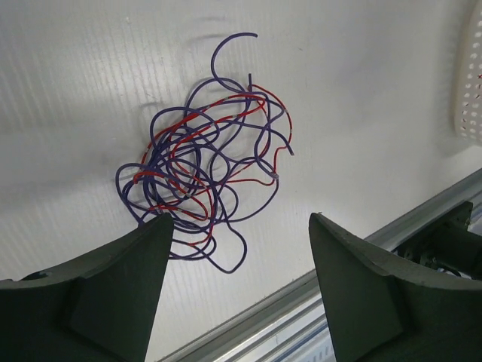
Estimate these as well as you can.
lateral gap from the gripper to the perforated white basket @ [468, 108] (centimetres; count left as positive): -28
the perforated white basket depth estimate (centimetres): 36
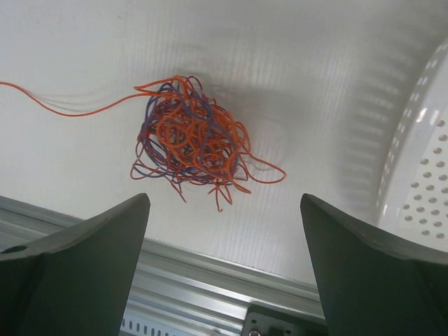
lateral gap from the gripper to the perforated white basket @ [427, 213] (centimetres; use signs: + is left): -18
the perforated white basket depth estimate (centimetres): 24
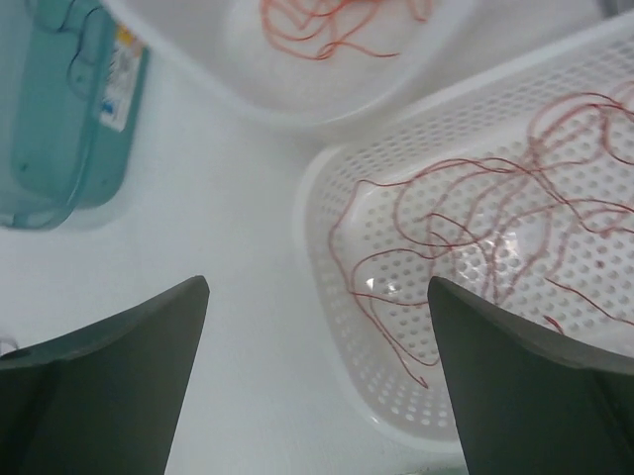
lateral gap from the gripper to the shallow white basket @ [476, 119] (centimetres; use signs: + is left): -13
the shallow white basket @ [476, 119] depth estimate (centimetres): 31
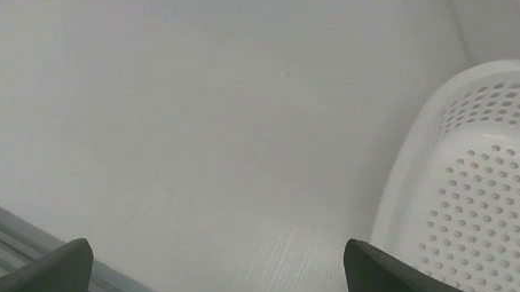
lateral gap from the gripper to the perforated white basket @ [482, 205] (centimetres; use signs: + is left): -24
the perforated white basket @ [482, 205] depth estimate (centimetres): 39
